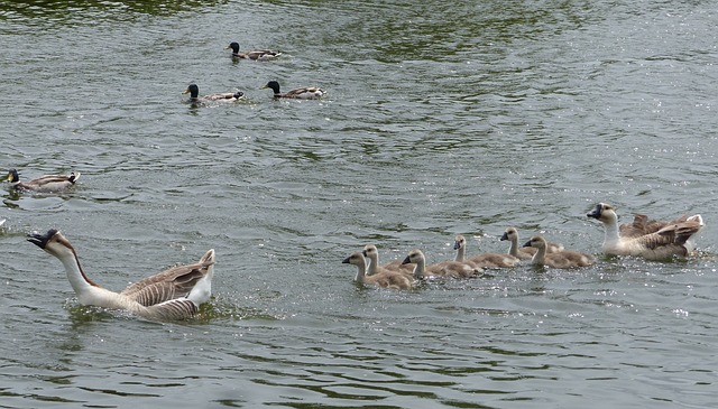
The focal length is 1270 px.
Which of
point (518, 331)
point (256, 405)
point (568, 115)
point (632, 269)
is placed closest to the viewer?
point (256, 405)

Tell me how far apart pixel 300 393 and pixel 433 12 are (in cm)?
2647

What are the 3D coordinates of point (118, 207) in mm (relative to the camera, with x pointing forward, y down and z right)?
(20141, 53, -3807)

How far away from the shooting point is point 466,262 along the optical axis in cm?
1716

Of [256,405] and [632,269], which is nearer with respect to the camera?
[256,405]

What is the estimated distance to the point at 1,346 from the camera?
13.9 meters

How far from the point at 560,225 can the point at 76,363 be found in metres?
8.72

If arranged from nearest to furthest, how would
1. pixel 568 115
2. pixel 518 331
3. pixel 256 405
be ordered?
pixel 256 405, pixel 518 331, pixel 568 115

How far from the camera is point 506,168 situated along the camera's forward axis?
2253 cm

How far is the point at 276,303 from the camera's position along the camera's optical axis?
1572 cm

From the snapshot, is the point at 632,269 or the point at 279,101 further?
the point at 279,101

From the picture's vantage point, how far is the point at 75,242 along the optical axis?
60.1 ft

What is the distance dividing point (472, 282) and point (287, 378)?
452 cm

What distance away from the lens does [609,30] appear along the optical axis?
35.1 metres

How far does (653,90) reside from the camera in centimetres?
2859

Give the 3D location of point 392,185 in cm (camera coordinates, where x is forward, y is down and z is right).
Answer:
(2150, -32, 56)

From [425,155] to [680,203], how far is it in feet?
16.2

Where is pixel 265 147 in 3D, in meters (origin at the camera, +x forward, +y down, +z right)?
(24.20, -1.09, -1.78)

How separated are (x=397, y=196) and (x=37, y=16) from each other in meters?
17.6

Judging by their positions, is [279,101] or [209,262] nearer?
[209,262]

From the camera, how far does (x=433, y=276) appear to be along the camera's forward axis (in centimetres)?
1698

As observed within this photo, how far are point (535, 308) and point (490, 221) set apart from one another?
4109 millimetres

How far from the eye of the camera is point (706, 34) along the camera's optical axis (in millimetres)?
34438
